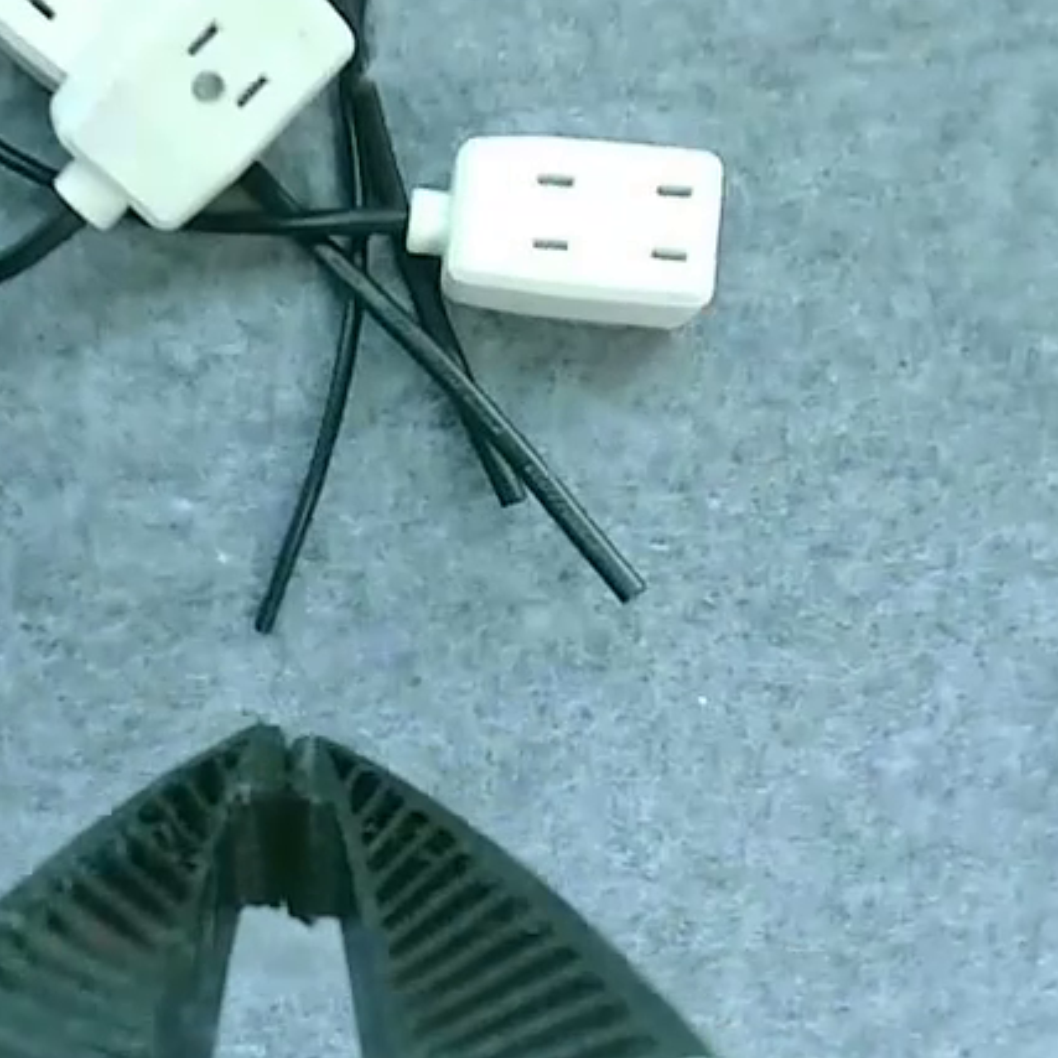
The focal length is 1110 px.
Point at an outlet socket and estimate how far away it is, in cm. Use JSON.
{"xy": [581, 231], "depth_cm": 20.6}
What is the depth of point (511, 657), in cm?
22.8
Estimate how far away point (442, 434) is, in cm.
22.8
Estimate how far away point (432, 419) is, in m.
0.23
